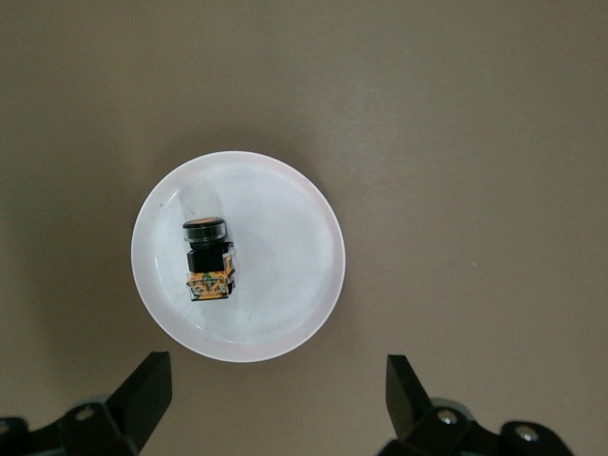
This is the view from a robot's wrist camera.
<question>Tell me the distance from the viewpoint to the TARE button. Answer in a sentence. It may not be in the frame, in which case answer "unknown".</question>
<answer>unknown</answer>
<question>depth from camera for the orange switch
Tell me briefly. It may not be in the frame, in which case answer "unknown".</question>
<answer>Somewhere near 0.300 m.</answer>
<question>Distance between point (278, 112) and point (59, 422) please
Tell me briefly.</question>
<answer>About 0.264 m, straight-line.</answer>
<question>Find the pink plate. Give the pixel, then the depth in metres. It may not be in the frame, in which case answer "unknown".</question>
<answer>(285, 304), 0.332 m</answer>
<question>Range to point (407, 103)? Tell me briefly.</question>
<answer>About 0.309 m from the camera.</answer>
